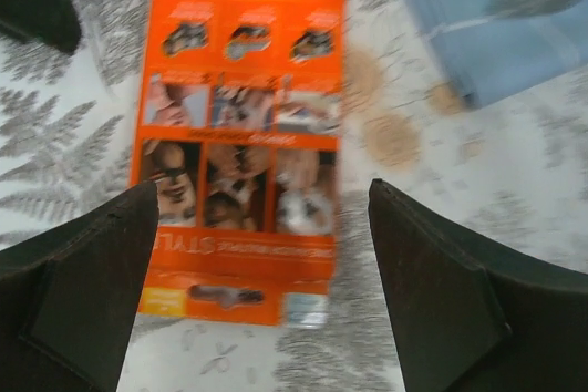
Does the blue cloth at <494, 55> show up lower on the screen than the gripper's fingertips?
no

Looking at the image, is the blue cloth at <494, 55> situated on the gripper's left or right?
right

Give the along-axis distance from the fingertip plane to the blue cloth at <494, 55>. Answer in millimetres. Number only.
100

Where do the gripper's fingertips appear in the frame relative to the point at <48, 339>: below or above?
above

